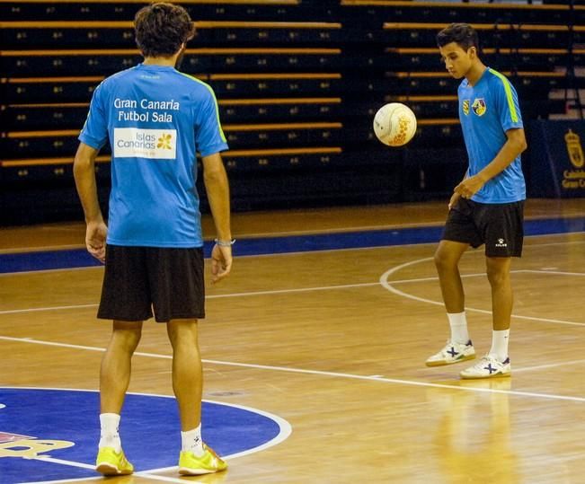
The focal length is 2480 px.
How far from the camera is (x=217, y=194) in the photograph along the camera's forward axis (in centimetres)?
1002

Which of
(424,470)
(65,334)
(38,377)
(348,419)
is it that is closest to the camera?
(424,470)

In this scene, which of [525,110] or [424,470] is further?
[525,110]

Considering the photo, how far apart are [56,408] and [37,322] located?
603 cm

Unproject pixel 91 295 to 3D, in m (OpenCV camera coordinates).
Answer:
(-1.74, 0.47, 21.50)

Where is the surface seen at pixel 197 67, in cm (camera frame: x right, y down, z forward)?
(-142, -260, 3694)

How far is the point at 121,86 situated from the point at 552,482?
2.35 meters

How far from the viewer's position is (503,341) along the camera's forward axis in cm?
1424

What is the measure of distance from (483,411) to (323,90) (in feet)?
88.3

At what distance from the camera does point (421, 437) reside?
11.2 m

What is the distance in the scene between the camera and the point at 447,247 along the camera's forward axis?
1452 cm

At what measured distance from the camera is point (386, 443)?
11.0 metres

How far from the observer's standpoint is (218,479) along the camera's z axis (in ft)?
32.4

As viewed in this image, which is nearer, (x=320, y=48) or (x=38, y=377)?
(x=38, y=377)

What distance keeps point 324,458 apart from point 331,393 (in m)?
2.86

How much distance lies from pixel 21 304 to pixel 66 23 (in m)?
15.2

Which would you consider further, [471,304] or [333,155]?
[333,155]

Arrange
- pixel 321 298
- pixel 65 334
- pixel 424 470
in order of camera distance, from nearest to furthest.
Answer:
pixel 424 470
pixel 65 334
pixel 321 298

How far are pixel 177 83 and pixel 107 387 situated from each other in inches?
50.4

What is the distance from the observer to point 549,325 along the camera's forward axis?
58.3ft

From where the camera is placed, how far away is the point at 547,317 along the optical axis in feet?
60.8

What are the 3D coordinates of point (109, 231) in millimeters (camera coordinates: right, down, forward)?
(-758, -45, 10259)

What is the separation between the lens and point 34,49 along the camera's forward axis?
115 feet
